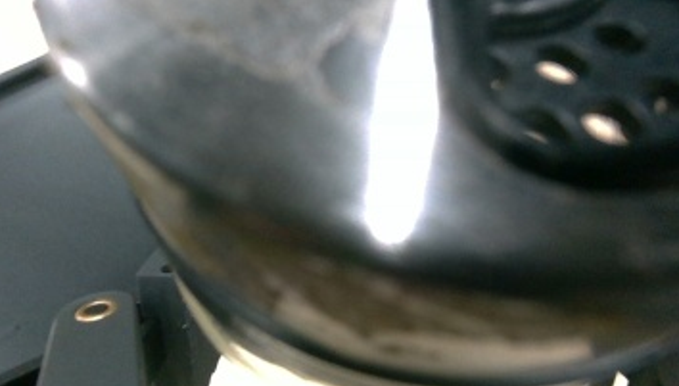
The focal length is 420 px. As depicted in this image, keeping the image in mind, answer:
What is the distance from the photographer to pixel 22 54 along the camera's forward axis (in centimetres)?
26.7

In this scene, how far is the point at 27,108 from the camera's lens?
0.242 meters

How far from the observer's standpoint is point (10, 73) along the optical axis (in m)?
0.255

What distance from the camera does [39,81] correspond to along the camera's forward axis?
255 mm

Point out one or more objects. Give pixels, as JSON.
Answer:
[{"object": "jar", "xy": [288, 179]}]

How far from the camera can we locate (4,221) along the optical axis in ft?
0.656
